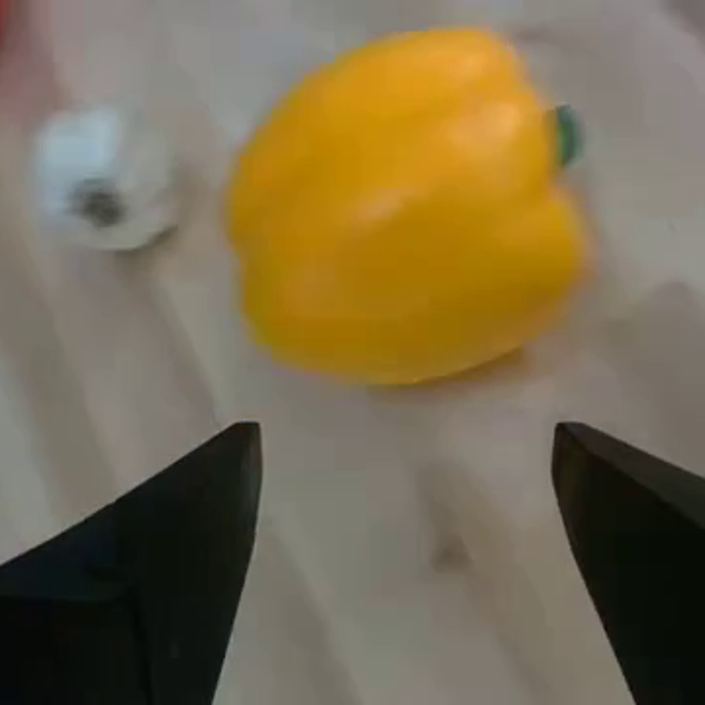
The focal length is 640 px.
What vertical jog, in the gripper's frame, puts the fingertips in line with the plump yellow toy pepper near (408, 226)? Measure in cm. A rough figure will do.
up by 3
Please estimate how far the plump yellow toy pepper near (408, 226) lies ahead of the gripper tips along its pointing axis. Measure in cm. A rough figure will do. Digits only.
3
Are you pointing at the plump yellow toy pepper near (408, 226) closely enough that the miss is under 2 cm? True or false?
False.
